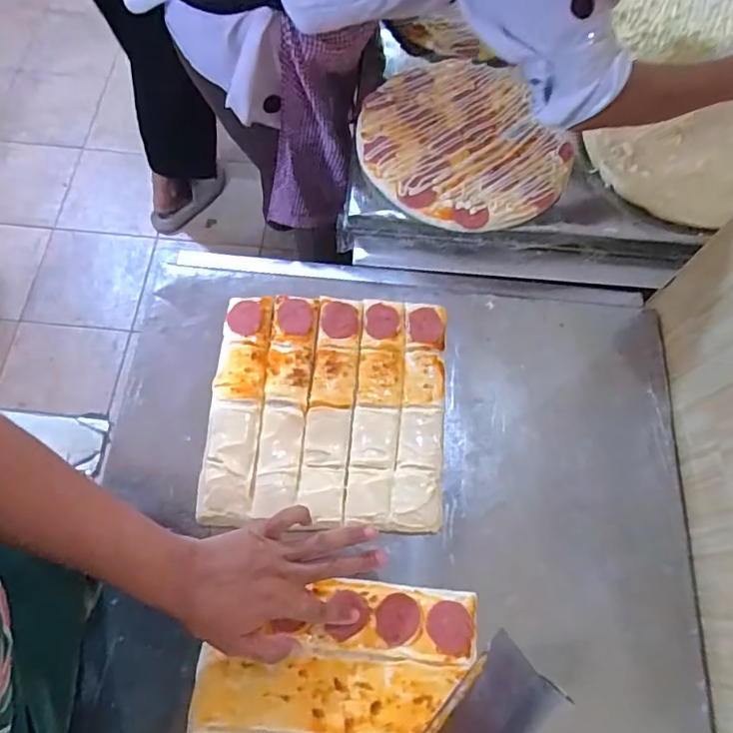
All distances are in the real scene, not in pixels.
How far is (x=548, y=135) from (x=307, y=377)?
468 millimetres

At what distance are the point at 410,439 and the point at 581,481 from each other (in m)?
0.188

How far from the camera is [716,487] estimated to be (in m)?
0.539

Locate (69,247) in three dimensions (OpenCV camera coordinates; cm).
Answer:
(-84.8, -34.1, 158.9)

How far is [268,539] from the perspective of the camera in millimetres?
472

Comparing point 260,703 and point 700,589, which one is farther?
point 700,589

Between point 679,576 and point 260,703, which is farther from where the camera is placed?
point 679,576

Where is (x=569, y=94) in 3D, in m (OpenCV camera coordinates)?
(0.217, -0.291, 0.596)

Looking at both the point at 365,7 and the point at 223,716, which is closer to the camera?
the point at 223,716

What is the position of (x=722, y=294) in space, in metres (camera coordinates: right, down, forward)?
(0.356, -0.072, 0.556)

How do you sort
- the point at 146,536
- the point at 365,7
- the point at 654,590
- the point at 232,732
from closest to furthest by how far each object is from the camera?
the point at 146,536 < the point at 232,732 < the point at 654,590 < the point at 365,7

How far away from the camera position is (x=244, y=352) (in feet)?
1.995

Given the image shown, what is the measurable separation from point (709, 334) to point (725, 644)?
0.293m

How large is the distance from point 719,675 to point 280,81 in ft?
2.751

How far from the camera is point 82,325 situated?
150.7cm

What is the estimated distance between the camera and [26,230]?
1.583 m

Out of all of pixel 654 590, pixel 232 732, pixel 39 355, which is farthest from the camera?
pixel 39 355

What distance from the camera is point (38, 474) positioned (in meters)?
0.373

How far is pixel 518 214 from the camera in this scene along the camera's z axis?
27.23 inches

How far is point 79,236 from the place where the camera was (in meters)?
1.607

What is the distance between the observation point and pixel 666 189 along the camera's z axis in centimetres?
71.7

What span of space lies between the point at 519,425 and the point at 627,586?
0.186 metres

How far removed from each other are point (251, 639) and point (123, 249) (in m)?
1.399
